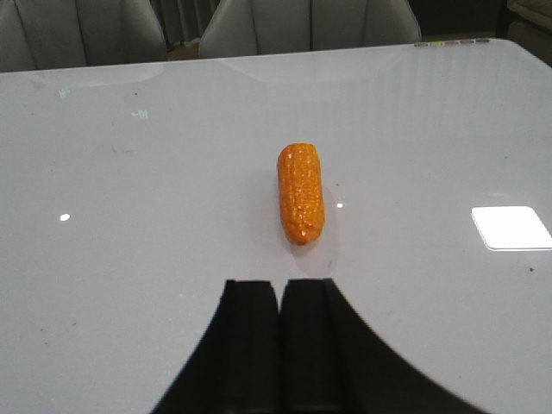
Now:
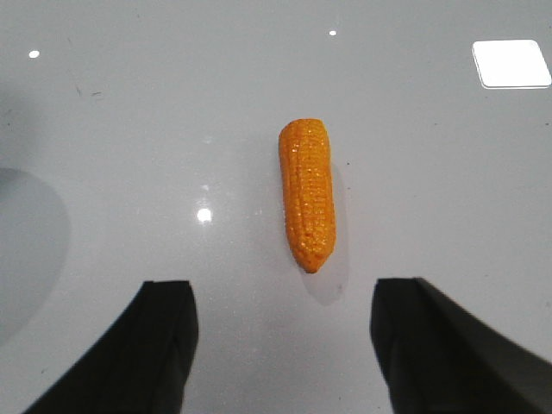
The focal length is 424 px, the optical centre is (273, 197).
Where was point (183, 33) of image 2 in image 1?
[205, 117]
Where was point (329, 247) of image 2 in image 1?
[319, 224]
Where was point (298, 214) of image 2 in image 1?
[291, 197]
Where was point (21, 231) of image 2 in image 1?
[43, 233]
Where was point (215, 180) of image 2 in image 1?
[220, 198]
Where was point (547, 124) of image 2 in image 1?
[511, 158]
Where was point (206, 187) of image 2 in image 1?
[212, 202]
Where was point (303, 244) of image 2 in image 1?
[294, 217]
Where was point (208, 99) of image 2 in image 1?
[220, 152]
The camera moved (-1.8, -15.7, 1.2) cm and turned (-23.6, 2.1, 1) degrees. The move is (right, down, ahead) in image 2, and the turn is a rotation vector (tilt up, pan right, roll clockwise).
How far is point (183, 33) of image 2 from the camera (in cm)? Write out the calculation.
In image 1: (205, 117)
Lens distortion: small
Corrected for the turn = (205, 117) rotated by (23.6, -2.1, -1) degrees = (171, -92)
Disparity in y = -92 - 33 = -125 px
Pixels from centre = -92 - 197 = -289 px
Depth = (focal length * move down - pixels from centre * move ahead) / disparity = (424 * (-15.7) - (-289) * 1.2) / (-125) = (-6656.8 - (-346.8)) / (-125) = -6310 / (-125) = 50.5 cm
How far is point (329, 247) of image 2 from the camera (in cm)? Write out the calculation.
In image 1: (319, 224)
Lens distortion: small
Corrected for the turn = (319, 224) rotated by (23.6, -2.1, -1) degrees = (304, 43)
Disparity in y = 43 - 247 = -204 px
Pixels from centre = 43 - 197 = -154 px
Depth = (focal length * move down - pixels from centre * move ahead) / disparity = (424 * (-15.7) - (-154) * 1.2) / (-204) = (-6656.8 - (-184.8)) / (-204) = -6472 / (-204) = 31.7 cm
